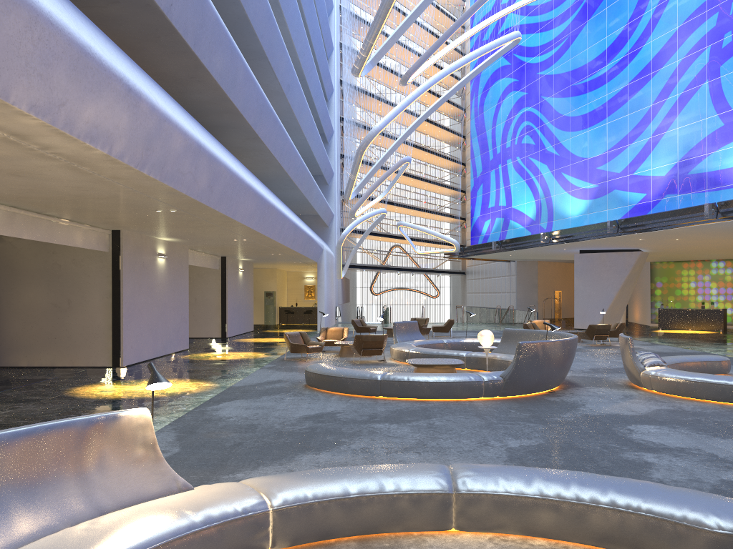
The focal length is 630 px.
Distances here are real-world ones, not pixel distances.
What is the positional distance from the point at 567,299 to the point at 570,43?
2290 centimetres

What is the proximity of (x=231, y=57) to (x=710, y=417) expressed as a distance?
34.8 ft

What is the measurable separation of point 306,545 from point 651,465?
399 centimetres

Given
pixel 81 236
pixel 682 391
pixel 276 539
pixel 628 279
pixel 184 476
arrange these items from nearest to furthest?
pixel 276 539 → pixel 184 476 → pixel 682 391 → pixel 81 236 → pixel 628 279

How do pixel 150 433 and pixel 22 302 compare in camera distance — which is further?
pixel 22 302

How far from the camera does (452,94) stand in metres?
27.3

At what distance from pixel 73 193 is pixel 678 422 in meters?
9.81

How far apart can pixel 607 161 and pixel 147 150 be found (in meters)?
24.1

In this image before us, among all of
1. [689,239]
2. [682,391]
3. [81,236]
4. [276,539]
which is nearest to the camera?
[276,539]

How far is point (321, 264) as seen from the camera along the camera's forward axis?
32.0 m

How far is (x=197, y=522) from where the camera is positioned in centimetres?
396

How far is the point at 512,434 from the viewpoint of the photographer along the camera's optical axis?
8.11 meters

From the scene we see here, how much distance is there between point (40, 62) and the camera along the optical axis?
563 centimetres

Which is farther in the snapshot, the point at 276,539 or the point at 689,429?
the point at 689,429

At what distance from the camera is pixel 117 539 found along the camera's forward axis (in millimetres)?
3586

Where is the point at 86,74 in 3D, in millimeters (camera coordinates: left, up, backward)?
(2807, 2221, -6354)

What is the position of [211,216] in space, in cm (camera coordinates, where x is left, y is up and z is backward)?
(325, 168, -1330)

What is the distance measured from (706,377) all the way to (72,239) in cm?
1287

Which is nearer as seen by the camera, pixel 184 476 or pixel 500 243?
pixel 184 476

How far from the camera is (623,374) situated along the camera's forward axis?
46.6 ft

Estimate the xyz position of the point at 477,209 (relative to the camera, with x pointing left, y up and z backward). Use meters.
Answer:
(-7.05, 5.51, -40.46)

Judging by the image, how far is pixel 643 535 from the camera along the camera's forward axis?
13.7 ft

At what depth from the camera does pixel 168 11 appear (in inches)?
375
